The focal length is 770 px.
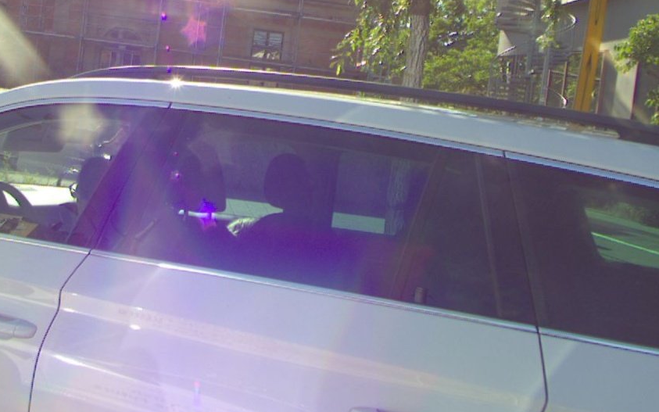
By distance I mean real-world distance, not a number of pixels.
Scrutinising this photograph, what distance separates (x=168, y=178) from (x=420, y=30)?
3208mm

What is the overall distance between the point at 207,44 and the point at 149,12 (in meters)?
2.89

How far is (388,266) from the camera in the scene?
10.7 feet

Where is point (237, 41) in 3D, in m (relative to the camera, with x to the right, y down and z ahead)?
(-3.93, -6.78, 32.64)

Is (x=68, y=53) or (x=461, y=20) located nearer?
(x=461, y=20)

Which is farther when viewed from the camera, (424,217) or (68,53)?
(68,53)

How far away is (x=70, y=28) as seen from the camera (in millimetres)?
30560

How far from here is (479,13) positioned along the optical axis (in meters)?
5.57

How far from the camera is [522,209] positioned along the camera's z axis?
5.62ft

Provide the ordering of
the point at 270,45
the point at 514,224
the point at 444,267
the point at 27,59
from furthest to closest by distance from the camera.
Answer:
the point at 270,45, the point at 27,59, the point at 444,267, the point at 514,224

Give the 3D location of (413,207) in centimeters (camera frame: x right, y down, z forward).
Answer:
(19, 0, 195)

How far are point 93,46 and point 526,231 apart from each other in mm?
31421

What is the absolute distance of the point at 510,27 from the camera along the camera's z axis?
105ft

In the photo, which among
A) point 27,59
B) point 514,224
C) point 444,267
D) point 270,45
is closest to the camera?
point 514,224

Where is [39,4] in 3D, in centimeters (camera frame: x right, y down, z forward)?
(-1230, -829, 3091)

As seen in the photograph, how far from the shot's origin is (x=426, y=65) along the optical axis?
4912 millimetres

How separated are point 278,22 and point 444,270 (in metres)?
30.9

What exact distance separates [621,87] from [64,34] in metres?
20.9

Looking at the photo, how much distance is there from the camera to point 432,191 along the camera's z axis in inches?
76.0

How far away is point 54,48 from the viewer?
30.5 metres

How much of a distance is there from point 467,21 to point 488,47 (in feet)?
186

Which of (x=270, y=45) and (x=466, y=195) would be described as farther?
(x=270, y=45)

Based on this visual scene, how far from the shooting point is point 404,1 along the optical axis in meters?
5.07
